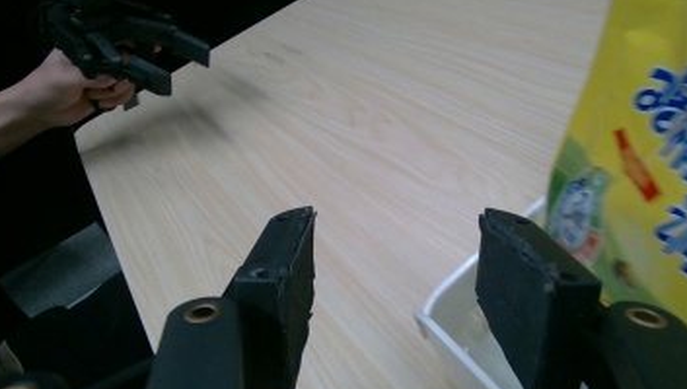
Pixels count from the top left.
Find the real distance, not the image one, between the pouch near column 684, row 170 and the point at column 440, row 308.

From the pouch near column 684, row 170 to the point at column 440, row 308 it is 11 cm.

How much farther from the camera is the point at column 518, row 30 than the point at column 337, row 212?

Measured from the camera, the point at column 518, row 30 sits behind the point at column 337, row 212 by 10 cm.

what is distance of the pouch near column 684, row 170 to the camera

The pouch near column 684, row 170 appears at a camera distance of 11 cm.

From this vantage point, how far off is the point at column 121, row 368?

In camera coordinates, the point at column 121, row 368 has a depth of 41 cm.

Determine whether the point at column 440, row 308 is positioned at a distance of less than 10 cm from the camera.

No.

